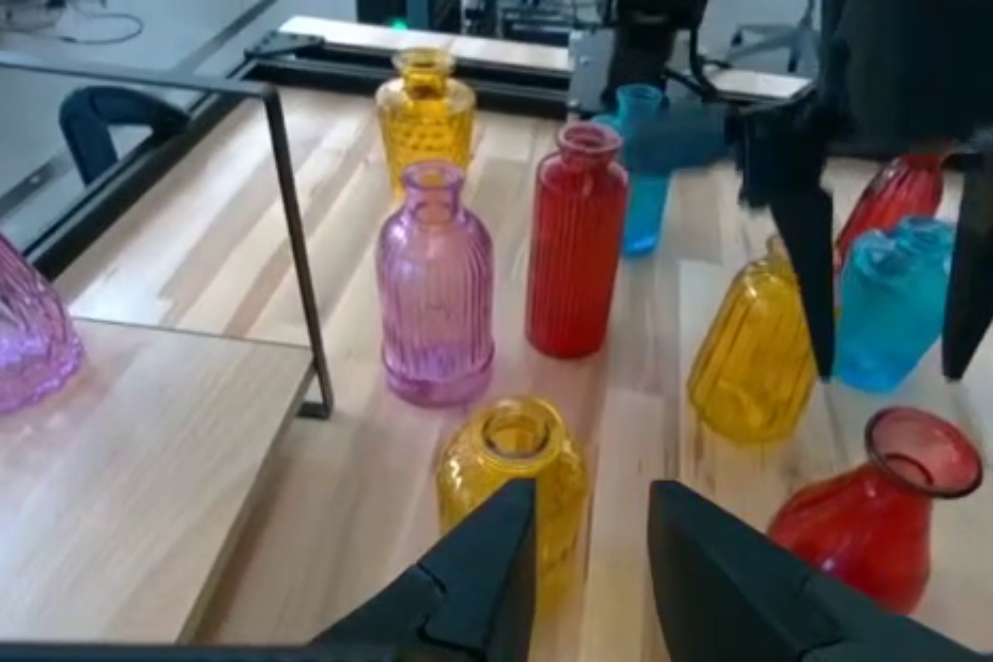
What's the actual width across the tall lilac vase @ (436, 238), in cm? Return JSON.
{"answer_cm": 5.7}

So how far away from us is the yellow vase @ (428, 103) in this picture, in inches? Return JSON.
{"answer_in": 19.4}

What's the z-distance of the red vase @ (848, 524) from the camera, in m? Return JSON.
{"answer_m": 0.280}

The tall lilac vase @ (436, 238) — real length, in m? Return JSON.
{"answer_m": 0.129}

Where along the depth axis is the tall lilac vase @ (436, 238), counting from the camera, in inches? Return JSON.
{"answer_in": 13.2}

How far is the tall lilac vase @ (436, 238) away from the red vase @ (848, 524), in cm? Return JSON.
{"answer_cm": 22.4}

